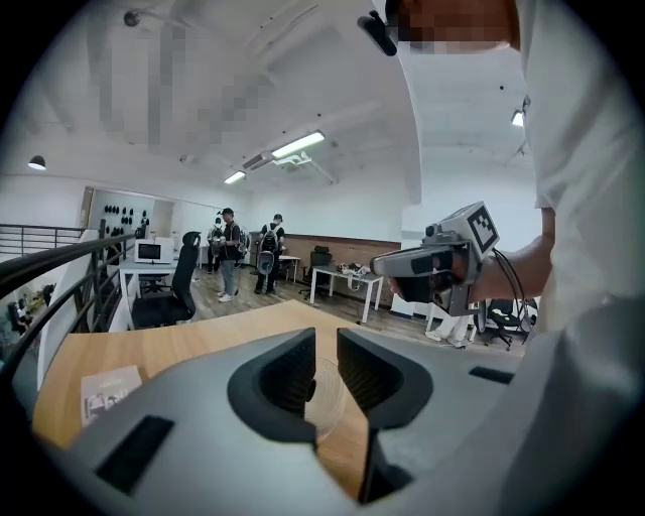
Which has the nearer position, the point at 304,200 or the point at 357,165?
the point at 357,165

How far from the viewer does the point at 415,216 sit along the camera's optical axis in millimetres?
2470

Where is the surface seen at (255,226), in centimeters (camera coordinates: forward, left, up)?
(532.4, 257.2, 109.3)

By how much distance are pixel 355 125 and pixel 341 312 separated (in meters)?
3.308

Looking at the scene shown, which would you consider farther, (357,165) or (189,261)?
(357,165)

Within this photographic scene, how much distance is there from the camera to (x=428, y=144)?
2.034 m

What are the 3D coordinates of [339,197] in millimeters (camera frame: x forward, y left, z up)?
(3523, -348, 1414)

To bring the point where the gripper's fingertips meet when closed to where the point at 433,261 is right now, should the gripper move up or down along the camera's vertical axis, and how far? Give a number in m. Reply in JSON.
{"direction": "up", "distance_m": 0.046}

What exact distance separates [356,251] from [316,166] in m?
2.000

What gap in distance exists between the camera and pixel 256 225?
17.338ft

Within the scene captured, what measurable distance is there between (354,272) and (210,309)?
2359mm

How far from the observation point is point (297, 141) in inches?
85.81

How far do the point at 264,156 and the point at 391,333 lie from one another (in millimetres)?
3901

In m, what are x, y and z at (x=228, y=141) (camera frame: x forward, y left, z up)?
(2.823, 2.346, 2.782)

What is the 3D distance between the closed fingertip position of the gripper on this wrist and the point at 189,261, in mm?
1597

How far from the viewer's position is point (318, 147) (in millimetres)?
2783

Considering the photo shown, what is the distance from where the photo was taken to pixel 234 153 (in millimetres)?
3327

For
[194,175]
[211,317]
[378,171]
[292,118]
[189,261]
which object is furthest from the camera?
[194,175]

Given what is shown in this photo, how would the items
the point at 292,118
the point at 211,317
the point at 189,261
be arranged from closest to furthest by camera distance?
the point at 189,261, the point at 211,317, the point at 292,118

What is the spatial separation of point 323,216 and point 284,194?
66.64 inches

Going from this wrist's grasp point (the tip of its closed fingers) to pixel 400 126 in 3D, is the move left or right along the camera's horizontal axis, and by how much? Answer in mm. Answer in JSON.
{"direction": "right", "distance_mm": 580}

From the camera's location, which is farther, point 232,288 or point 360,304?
point 360,304

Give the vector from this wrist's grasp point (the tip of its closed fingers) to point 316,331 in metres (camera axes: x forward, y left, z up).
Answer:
(0.559, 0.044, -0.301)

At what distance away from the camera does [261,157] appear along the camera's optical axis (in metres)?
2.663

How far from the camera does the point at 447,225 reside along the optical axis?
18.2cm

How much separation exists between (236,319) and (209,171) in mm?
5927

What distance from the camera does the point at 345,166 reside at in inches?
131.37
